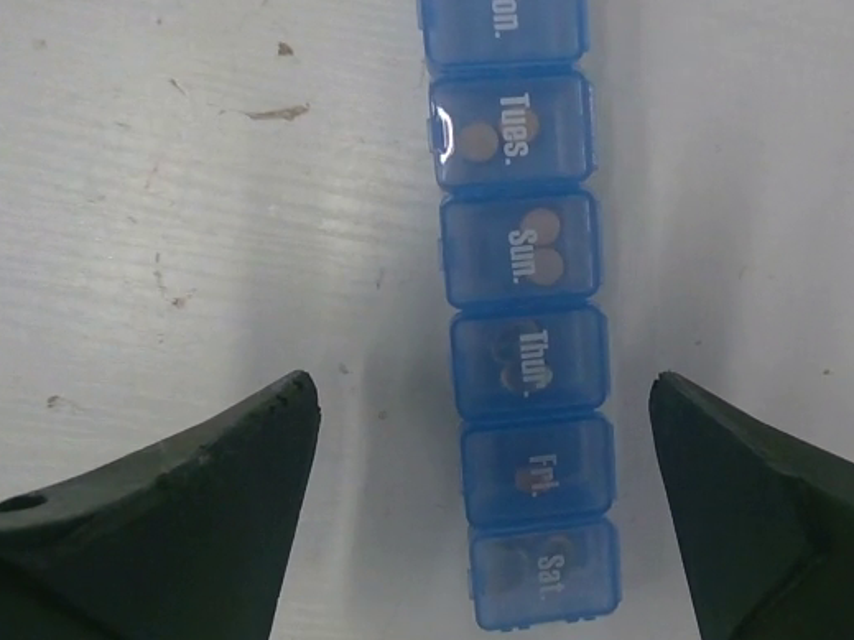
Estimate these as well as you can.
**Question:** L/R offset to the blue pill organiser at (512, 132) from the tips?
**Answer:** Approximately 0.6 cm to the right.

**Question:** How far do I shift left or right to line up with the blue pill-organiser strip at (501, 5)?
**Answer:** My estimate is 0.4 cm to the right.

